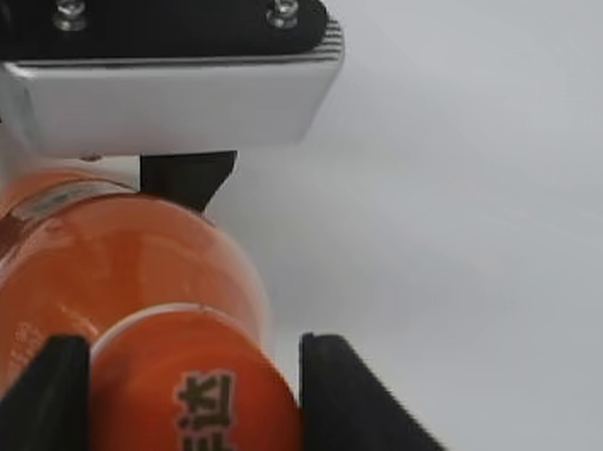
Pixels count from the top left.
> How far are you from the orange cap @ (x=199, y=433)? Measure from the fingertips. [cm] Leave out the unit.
1.4
